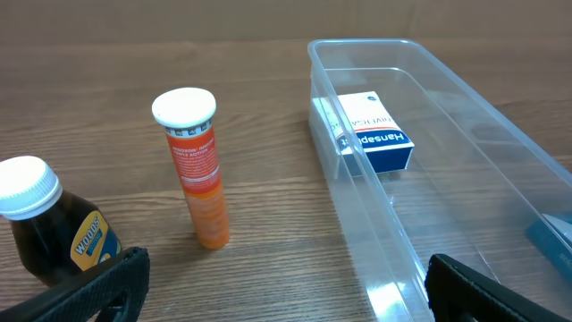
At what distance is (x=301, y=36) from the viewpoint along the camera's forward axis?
1.895ft

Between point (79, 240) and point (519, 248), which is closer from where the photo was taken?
point (79, 240)

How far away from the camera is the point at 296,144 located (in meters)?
0.345

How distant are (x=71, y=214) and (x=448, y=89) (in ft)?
1.062

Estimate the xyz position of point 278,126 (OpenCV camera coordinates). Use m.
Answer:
(-0.012, -0.045, 0.369)

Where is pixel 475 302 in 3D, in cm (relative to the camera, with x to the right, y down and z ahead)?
(4.7, 3.5, 7.2)

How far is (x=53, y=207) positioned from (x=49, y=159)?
0.652ft

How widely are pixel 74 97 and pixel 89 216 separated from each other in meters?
0.292

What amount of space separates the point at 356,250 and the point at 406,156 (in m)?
0.110

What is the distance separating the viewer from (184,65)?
473 mm

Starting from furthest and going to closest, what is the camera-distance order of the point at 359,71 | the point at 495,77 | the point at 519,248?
the point at 495,77 → the point at 359,71 → the point at 519,248

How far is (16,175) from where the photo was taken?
0.147 m

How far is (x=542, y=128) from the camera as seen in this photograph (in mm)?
390

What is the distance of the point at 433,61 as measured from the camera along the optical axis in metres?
0.299

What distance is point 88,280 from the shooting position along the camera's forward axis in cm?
6.9

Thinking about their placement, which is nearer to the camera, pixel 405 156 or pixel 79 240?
pixel 79 240

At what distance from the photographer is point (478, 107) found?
25.2 cm

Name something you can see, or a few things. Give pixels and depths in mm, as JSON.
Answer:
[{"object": "tube", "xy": [197, 165], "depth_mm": 173}, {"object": "bottle", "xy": [49, 227], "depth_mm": 160}, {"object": "box", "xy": [371, 134], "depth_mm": 290}, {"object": "container", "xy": [465, 170], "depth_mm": 275}]
